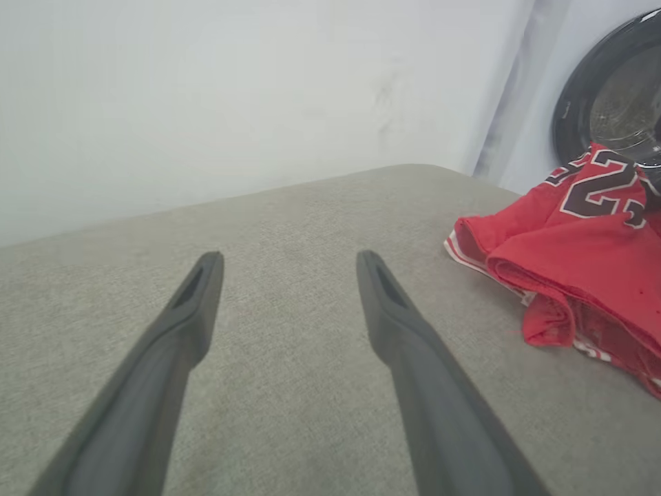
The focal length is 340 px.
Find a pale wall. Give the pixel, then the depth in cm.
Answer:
[173, 103], 46.7 cm

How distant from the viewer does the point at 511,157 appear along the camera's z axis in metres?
1.228

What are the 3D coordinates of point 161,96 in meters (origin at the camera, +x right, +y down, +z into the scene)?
(-0.239, -0.216, 0.453)

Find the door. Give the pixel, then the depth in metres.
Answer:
(620, 90), 1.085 metres

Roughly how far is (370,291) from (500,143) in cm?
133.2

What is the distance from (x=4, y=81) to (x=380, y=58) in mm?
623

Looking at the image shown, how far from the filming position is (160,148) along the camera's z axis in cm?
48.3

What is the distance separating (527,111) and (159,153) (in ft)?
3.832

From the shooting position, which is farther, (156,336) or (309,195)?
(309,195)

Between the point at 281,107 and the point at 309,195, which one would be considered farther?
the point at 281,107

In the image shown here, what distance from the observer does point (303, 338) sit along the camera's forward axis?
23.1cm

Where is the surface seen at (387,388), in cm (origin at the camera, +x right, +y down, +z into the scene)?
(3.4, 8.5, 21.0)

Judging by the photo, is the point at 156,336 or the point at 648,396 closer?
the point at 156,336

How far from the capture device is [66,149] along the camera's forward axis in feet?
1.332

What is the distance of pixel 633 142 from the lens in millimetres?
1116

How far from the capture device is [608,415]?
9.02 inches

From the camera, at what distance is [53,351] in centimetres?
19.2

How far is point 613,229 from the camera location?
313mm

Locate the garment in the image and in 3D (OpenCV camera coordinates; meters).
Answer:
(586, 262), at (0.208, 0.011, 0.289)

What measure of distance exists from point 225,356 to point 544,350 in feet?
0.754
